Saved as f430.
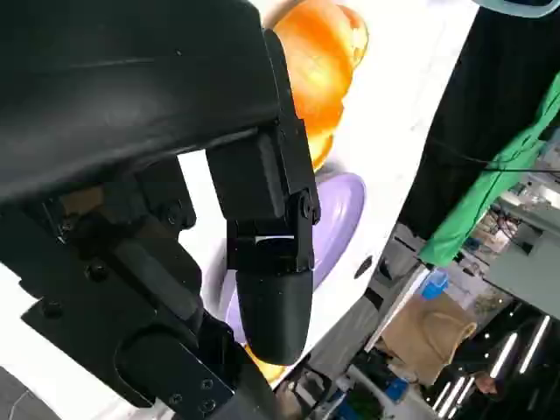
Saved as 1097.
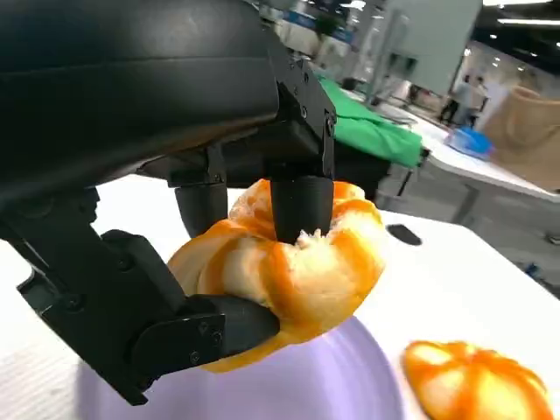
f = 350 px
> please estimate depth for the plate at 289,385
about 236 mm
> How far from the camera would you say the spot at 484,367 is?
about 247 mm
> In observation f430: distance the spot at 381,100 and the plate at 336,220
about 134 mm
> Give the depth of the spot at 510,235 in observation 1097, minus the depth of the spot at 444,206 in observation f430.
1923 mm
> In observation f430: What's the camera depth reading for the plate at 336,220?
about 387 mm
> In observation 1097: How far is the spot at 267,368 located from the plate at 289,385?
about 19 mm
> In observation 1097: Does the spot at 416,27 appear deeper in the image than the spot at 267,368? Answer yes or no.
yes
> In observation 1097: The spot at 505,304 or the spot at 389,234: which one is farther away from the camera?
the spot at 389,234
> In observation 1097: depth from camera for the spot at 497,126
about 1119 mm
